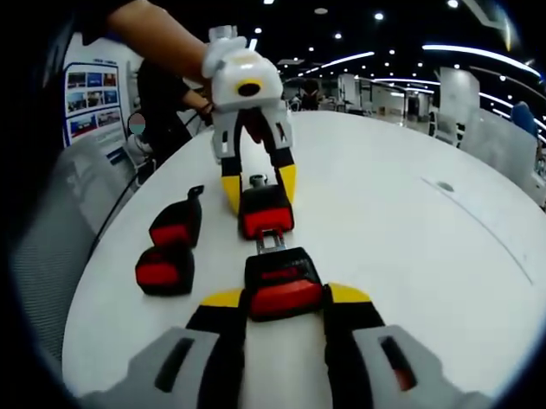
Query: Check whether the surface at <397, 209> lies at a greater depth than the surface at <254, 349>.
(1) No
(2) Yes
Result: 2
Query: From the camera, how far is the surface at <281, 226>?
(1) 647 mm
(2) 171 mm
(3) 333 mm
(4) 1257 mm
Result: 2
Query: the surface at <167, 321> or the surface at <337, 93> nearer to camera
(1) the surface at <337, 93>
(2) the surface at <167, 321>
Result: 2
Query: what depth is the surface at <145, 316> at
(1) 104 mm
(2) 166 mm
(3) 41 mm
(4) 65 mm
Result: 1
Query: What is the Euclidean distance between the surface at <254, 349> and the surface at <397, 209>?
(1) 109 mm
(2) 213 mm
Result: 2
